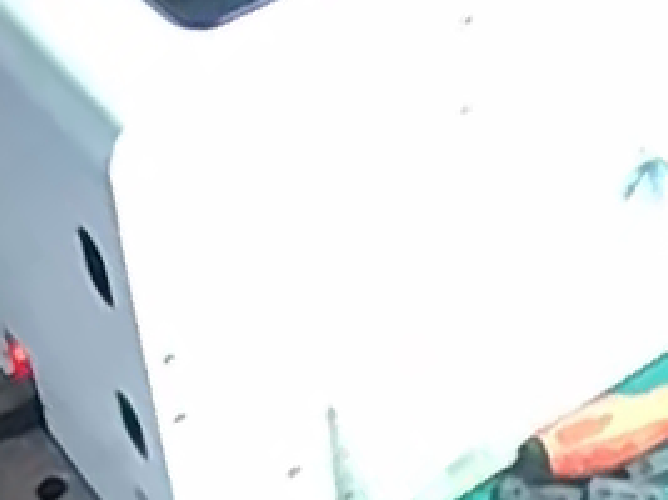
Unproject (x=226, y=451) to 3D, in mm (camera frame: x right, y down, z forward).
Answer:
(-40, 75, 600)

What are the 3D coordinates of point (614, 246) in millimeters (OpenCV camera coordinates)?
(121, -2, 687)

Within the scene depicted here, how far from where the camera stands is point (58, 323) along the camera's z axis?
756 millimetres

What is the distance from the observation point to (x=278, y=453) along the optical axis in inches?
24.59

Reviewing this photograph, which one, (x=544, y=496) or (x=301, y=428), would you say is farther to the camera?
(x=544, y=496)

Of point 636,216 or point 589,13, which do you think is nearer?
point 589,13

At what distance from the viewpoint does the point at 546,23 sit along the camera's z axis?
58.6cm

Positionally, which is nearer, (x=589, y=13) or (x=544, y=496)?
(x=589, y=13)

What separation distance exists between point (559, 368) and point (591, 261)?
58 mm

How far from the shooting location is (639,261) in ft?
2.302

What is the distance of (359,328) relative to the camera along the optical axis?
633 mm

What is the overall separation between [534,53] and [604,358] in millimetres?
195

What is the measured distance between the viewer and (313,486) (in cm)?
65.5

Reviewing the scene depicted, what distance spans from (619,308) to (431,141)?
0.550ft

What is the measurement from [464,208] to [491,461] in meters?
0.150

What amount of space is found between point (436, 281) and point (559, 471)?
0.414ft

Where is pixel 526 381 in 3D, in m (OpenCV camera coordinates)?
(0.086, 0.058, 0.711)

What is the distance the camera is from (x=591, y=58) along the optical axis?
610mm

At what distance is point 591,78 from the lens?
2.023ft

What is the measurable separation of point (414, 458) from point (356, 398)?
6.3 cm

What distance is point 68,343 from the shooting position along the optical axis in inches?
30.07
